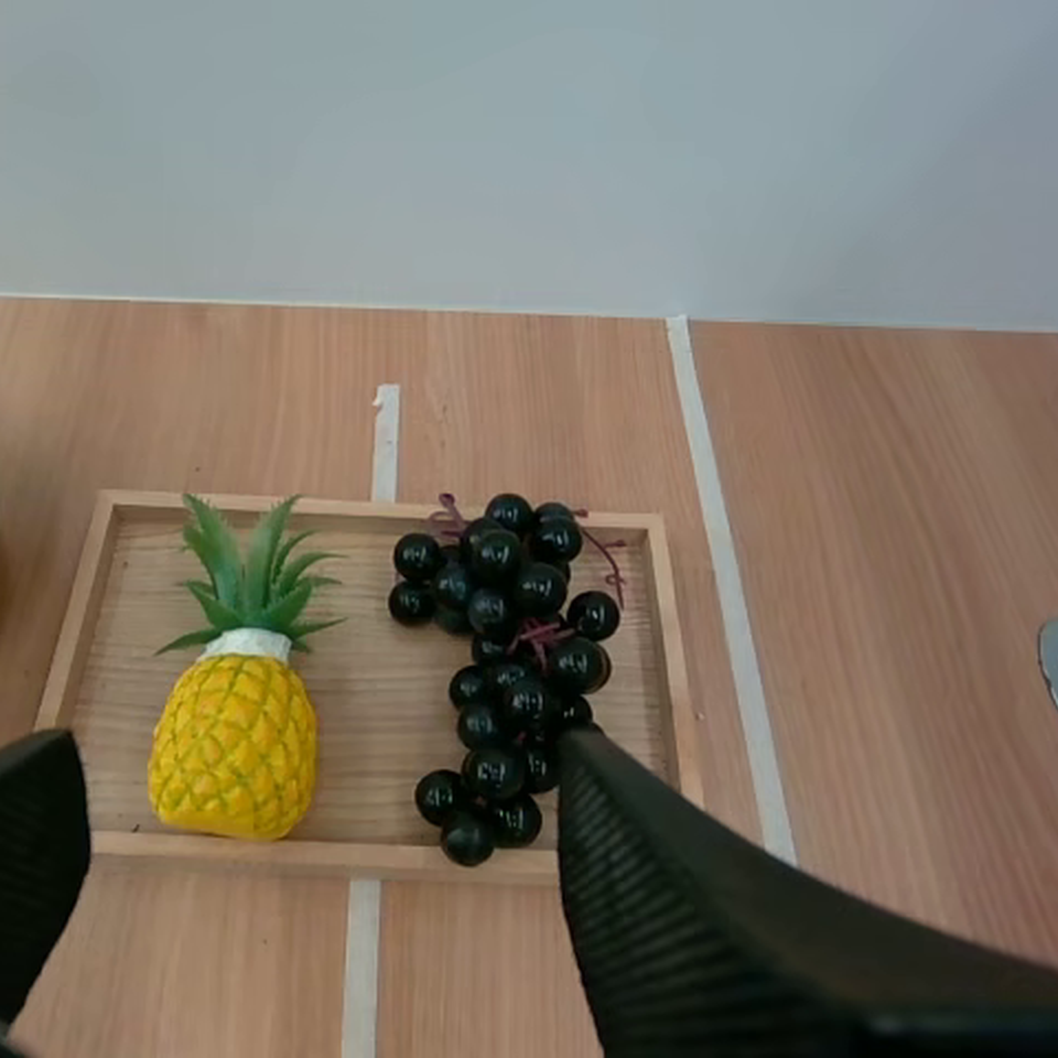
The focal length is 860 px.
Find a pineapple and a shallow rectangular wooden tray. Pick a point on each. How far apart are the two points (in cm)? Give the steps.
Pineapple: pixel (232, 739), depth ~ 29.0 cm
Shallow rectangular wooden tray: pixel (375, 673), depth ~ 36.5 cm
Difference in the image plane ~ 4.6 cm
Depth difference = 36.5 - 29.0 = 7.5 cm
Distance = sqrt(difference in the image plane**2 + depth difference**2) = sqrt(4.6**2 + 7.5**2) = 8.8 cm
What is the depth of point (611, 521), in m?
0.390
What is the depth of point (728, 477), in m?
0.433
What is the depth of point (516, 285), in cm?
47.4
